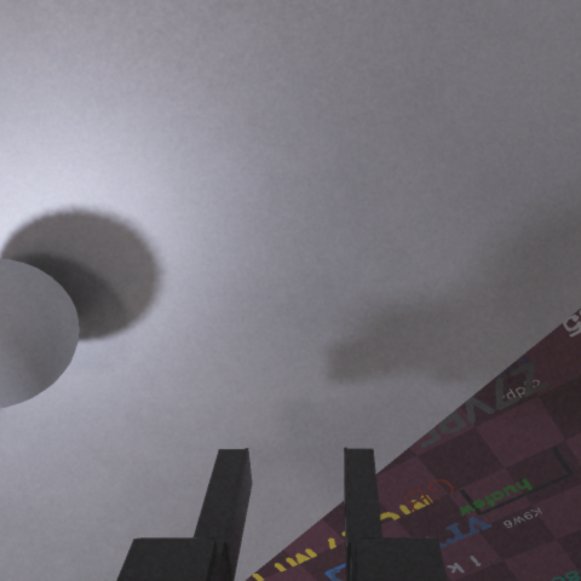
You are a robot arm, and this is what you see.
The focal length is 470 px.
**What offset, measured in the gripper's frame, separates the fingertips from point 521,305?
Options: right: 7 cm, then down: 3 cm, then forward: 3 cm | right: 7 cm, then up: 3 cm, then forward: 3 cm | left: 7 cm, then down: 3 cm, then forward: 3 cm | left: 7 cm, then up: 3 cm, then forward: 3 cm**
right: 7 cm, then up: 3 cm, then forward: 3 cm

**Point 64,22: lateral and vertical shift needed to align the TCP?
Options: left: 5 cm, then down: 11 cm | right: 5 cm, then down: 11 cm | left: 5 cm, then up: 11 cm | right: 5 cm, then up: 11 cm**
left: 5 cm, then up: 11 cm

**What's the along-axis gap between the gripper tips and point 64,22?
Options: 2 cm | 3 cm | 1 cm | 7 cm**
3 cm

